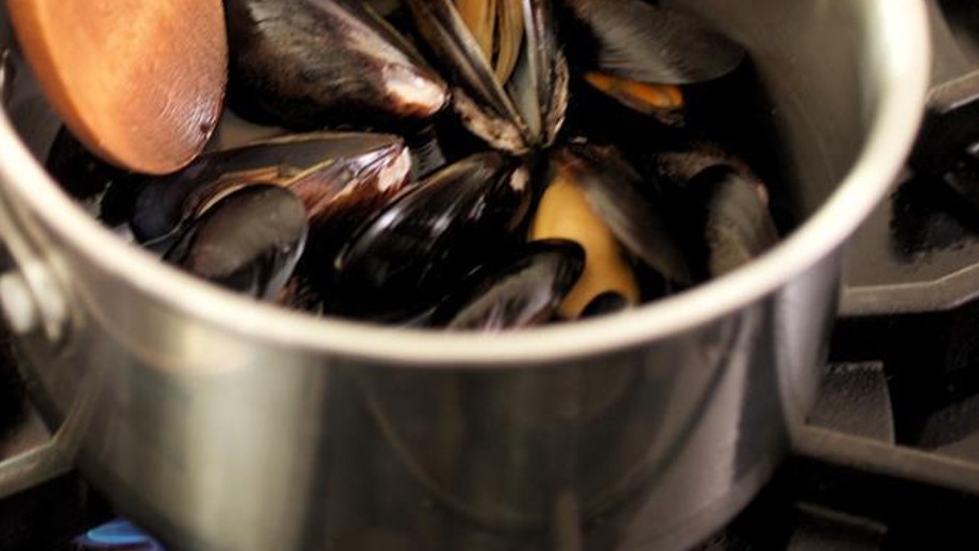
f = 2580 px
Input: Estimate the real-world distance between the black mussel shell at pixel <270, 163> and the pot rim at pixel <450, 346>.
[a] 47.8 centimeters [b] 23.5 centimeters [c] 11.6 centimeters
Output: c
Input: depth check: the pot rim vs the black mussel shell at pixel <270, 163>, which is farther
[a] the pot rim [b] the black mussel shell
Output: b
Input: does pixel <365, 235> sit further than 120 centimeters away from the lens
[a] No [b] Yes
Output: a
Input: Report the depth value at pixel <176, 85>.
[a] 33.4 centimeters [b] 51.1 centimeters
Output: b
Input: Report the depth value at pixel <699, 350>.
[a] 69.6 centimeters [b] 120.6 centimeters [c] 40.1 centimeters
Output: c
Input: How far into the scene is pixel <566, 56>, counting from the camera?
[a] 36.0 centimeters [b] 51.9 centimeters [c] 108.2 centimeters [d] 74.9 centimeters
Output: b
